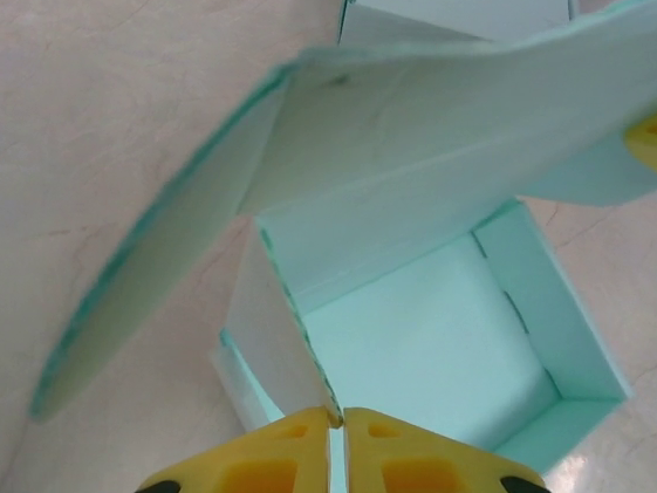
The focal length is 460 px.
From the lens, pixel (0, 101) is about twenty-six centimetres away.
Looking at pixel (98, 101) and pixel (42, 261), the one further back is pixel (98, 101).
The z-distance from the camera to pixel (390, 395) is twenty-two centimetres.
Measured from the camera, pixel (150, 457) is nineteen centimetres away.
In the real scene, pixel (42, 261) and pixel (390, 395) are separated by eighteen centimetres, point to point.
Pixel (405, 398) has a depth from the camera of twenty-two centimetres.
